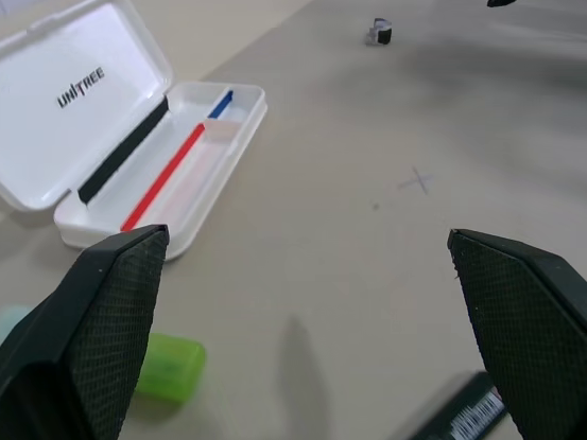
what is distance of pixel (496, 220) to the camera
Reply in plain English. The distance between the lens and pixel (496, 220) is 0.237 metres.
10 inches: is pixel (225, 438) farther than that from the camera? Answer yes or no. no
